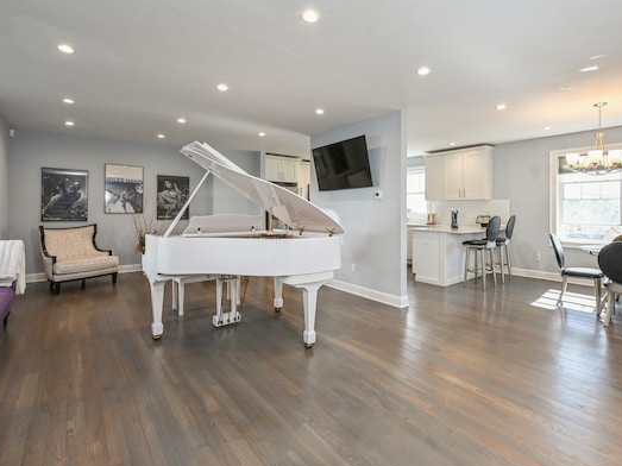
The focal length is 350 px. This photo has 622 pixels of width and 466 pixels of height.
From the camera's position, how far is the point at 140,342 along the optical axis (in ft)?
10.4

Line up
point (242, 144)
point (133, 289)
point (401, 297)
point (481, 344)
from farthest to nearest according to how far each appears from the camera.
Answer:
point (242, 144) → point (133, 289) → point (401, 297) → point (481, 344)

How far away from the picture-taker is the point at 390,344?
302 cm

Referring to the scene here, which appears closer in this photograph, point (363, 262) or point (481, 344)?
point (481, 344)

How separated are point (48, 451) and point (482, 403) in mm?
2291

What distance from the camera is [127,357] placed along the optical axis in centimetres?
287

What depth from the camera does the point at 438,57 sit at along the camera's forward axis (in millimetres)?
2745

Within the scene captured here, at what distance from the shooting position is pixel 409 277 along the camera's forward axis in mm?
6055

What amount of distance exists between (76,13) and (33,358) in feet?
8.21

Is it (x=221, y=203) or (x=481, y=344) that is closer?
(x=481, y=344)

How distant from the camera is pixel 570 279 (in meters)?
5.47

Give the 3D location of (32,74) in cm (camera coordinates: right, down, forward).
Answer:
(-249, -143, 334)

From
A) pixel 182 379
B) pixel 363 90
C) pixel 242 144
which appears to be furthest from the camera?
pixel 242 144

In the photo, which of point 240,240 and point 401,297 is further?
point 401,297

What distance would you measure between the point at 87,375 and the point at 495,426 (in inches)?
104

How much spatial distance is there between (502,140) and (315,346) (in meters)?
5.18

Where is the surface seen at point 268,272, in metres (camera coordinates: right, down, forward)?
(-0.32, 0.30, 2.70)

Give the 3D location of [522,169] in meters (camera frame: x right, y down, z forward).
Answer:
(3.74, -1.12, 5.97)

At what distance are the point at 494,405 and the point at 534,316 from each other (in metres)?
2.17

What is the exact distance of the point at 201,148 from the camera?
2.89 m

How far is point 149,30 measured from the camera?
8.07ft

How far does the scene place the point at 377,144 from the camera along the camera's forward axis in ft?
14.8

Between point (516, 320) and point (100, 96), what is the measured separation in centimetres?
506
